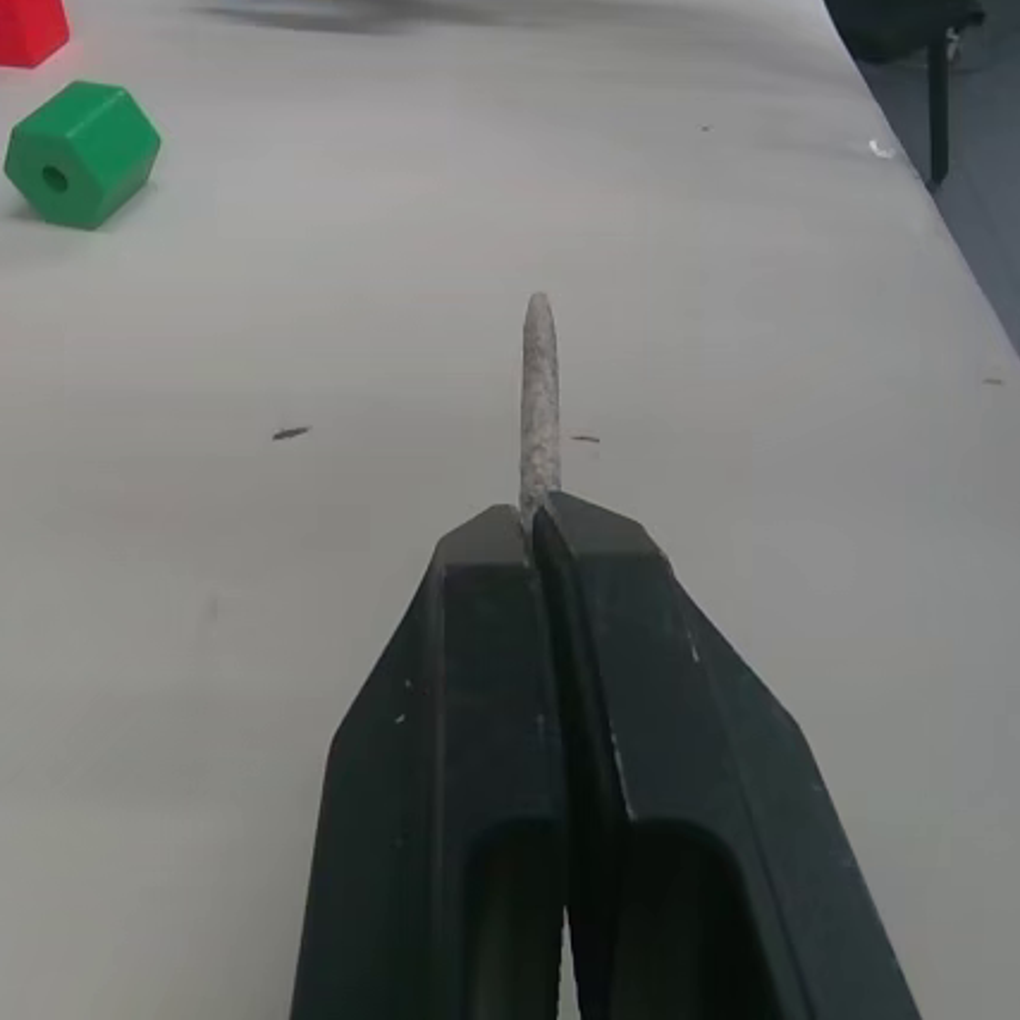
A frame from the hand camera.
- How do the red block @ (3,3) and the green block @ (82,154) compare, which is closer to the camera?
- The green block
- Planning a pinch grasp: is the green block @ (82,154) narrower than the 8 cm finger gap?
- Yes
